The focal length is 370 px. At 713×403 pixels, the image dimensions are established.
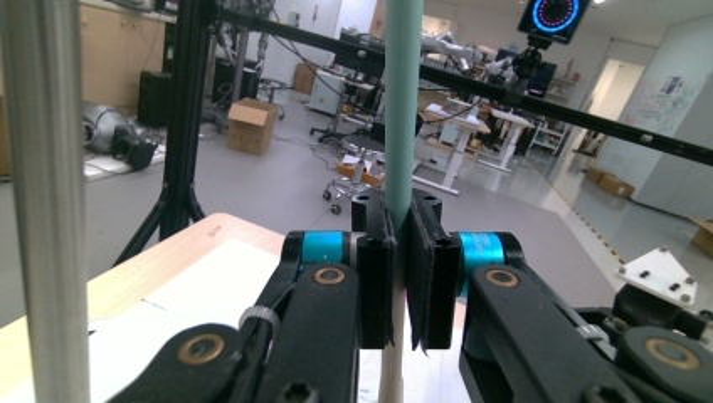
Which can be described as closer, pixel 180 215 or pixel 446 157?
pixel 180 215

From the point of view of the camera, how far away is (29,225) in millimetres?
124

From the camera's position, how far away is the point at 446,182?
11.184 ft

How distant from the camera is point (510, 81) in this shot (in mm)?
964

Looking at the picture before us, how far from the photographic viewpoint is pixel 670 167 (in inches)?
185.94

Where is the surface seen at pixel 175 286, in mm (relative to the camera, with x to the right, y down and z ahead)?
(-243, 115, 489)

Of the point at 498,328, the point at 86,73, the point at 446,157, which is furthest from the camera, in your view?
the point at 446,157

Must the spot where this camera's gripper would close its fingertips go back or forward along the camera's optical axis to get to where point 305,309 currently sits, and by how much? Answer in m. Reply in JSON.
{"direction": "back", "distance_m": 0.051}

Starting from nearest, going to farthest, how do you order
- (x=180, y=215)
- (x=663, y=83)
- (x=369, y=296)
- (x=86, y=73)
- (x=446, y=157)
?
(x=369, y=296) → (x=180, y=215) → (x=86, y=73) → (x=446, y=157) → (x=663, y=83)

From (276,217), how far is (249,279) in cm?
156.6

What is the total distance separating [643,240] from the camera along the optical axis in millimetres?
3644

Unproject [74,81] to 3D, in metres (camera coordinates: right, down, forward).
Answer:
(-0.089, -0.038, 0.115)

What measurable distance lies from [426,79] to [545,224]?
9.161ft

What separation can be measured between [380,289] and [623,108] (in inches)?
274.92

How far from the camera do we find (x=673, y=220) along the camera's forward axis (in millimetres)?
4859

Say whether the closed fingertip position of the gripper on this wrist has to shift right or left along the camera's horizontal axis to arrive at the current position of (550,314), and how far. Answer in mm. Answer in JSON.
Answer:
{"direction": "right", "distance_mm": 23}

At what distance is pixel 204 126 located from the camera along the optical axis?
322.8cm

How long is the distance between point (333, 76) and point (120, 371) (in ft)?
12.374

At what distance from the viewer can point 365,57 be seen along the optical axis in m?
1.048

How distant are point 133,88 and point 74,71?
3322 millimetres

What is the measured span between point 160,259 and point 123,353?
0.583 ft

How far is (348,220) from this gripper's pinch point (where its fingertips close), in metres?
2.171

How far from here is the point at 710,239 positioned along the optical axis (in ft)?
12.195

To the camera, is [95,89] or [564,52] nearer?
[95,89]

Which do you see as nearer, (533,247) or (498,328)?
(498,328)

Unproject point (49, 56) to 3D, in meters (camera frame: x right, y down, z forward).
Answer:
(-0.091, -0.043, 0.107)

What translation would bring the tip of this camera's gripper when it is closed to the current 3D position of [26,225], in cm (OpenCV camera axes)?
(-12.3, 0.1, 1.1)
